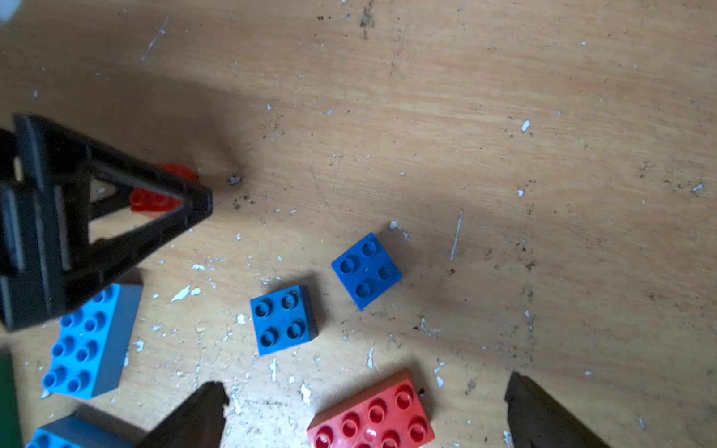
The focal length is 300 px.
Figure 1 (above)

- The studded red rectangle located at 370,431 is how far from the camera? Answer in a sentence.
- The depth at the studded red rectangle located at 370,431 is 16.0 centimeters.
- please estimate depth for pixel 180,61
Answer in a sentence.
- Pixel 180,61 has a depth from the camera of 23.5 centimeters.
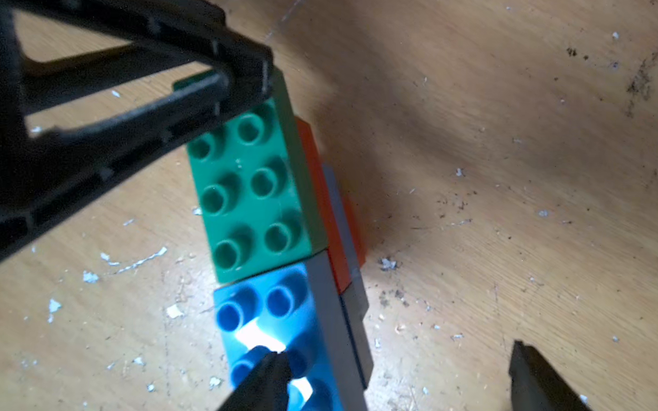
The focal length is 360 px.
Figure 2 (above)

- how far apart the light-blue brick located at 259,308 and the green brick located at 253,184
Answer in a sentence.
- The actual distance between the light-blue brick located at 259,308 and the green brick located at 253,184 is close to 3.5 centimeters.
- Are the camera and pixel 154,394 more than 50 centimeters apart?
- no
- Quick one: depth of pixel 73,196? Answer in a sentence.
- Pixel 73,196 is at a depth of 8.9 centimeters.
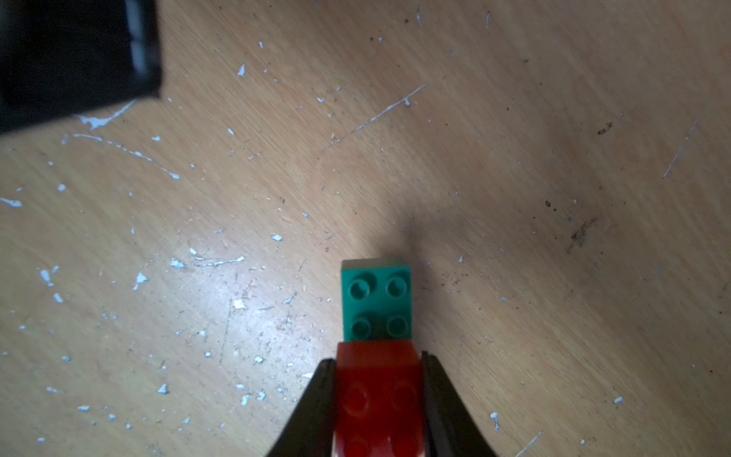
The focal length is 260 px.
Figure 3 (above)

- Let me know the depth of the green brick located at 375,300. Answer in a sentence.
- The distance from the camera to the green brick located at 375,300 is 10.9 centimeters.
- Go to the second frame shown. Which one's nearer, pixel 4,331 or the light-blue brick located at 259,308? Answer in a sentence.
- Pixel 4,331 and the light-blue brick located at 259,308 differ in depth, and the closer of them is the light-blue brick located at 259,308.
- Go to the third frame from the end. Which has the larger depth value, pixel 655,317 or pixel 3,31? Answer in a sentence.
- Of pixel 655,317 and pixel 3,31, the one sitting further away is pixel 3,31.
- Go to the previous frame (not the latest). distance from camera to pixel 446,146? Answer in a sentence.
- Pixel 446,146 appears at a camera distance of 17.2 centimeters.
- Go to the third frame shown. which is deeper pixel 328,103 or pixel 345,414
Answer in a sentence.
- Comparing pixel 328,103 with pixel 345,414, the object at greater depth is pixel 328,103.
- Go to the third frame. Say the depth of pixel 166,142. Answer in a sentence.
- The depth of pixel 166,142 is 17.0 centimeters.
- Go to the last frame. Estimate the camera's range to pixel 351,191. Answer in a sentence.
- The z-distance from the camera to pixel 351,191 is 18.3 centimeters.
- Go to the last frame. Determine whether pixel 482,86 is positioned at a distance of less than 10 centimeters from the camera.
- no
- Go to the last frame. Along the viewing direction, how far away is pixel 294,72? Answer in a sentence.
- From the lens, pixel 294,72 is about 17.3 centimeters away.
